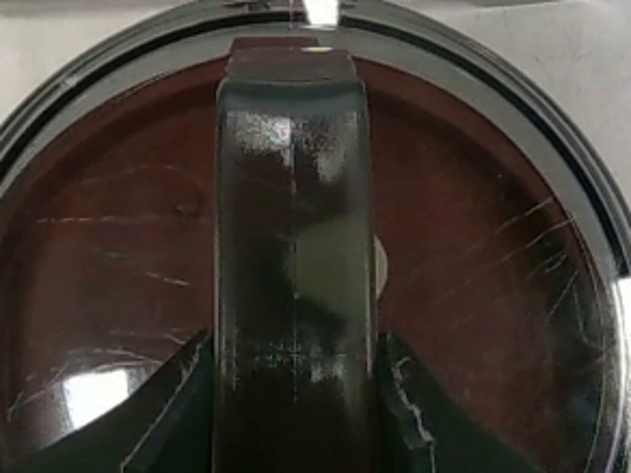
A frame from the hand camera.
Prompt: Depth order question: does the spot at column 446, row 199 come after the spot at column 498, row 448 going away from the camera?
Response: Yes

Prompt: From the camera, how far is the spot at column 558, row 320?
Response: About 167 millimeters

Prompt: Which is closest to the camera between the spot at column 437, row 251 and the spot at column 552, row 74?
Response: The spot at column 437, row 251

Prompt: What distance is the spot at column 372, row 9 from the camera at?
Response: About 173 millimeters

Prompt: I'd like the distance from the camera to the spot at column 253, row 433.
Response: About 121 millimeters

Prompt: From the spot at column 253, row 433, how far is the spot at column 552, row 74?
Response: About 259 millimeters

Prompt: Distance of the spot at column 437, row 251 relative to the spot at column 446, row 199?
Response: About 11 millimeters

